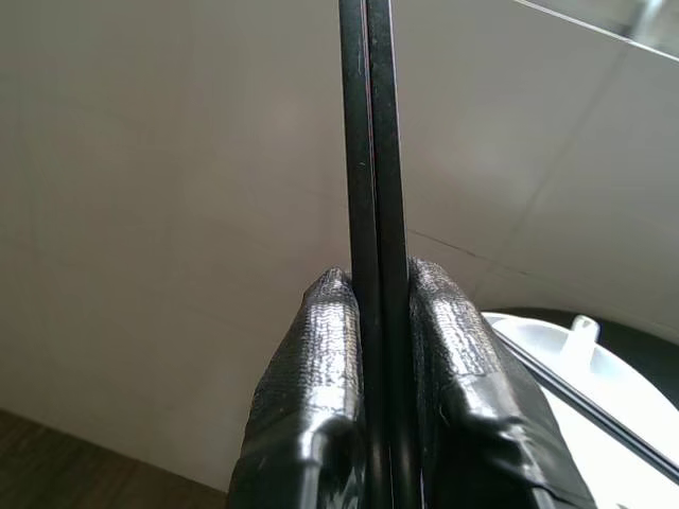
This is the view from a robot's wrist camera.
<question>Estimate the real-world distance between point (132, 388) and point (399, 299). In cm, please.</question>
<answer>88.1 centimetres</answer>
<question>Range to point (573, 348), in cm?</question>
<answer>30.9 centimetres</answer>
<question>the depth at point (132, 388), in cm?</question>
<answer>82.2 centimetres</answer>
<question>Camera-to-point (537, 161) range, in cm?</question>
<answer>42.1 centimetres</answer>
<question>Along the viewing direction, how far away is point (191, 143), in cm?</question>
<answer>48.6 centimetres</answer>
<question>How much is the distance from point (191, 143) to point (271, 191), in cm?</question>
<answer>10.4 centimetres</answer>
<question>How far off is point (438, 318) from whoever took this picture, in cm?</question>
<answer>7.0 centimetres</answer>
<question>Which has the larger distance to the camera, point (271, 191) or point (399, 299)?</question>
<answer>Point (271, 191)</answer>
